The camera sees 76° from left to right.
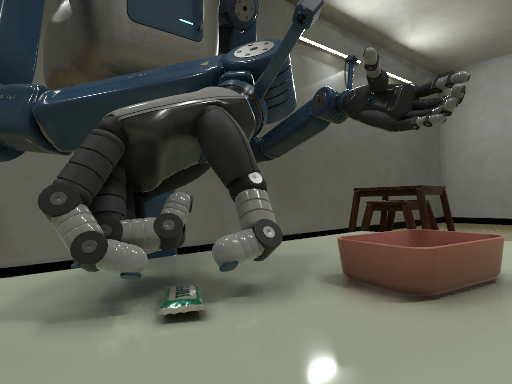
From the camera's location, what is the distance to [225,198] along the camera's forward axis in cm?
310.9

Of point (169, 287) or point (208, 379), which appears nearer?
point (208, 379)

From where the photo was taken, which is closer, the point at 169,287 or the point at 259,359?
the point at 259,359

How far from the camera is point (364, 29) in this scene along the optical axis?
4366 millimetres

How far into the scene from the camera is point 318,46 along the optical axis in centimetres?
395.0

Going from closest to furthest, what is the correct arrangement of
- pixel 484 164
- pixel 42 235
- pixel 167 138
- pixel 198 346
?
pixel 198 346, pixel 167 138, pixel 42 235, pixel 484 164

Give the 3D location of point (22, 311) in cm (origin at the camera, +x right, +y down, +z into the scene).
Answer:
(-14.7, 7.5, 20.7)

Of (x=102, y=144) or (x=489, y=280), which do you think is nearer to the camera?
(x=102, y=144)

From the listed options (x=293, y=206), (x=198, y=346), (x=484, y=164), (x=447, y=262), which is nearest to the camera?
(x=198, y=346)

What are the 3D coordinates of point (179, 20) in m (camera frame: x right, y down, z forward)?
(-0.177, -0.396, 0.761)

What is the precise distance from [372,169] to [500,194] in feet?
7.97

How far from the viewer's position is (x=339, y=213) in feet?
13.66

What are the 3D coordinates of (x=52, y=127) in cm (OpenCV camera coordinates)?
(-26.3, -8.3, 42.5)

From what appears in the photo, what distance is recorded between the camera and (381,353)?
0.461 feet

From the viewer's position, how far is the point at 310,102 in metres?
0.88

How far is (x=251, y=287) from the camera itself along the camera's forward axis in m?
0.25

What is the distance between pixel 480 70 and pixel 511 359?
6.87 m

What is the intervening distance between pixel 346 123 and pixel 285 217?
5.358 ft

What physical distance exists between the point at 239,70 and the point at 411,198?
5577mm

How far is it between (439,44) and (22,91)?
18.760 feet

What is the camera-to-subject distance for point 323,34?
4.08m

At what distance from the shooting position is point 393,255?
0.22 metres

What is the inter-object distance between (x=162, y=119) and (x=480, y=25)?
18.089 feet
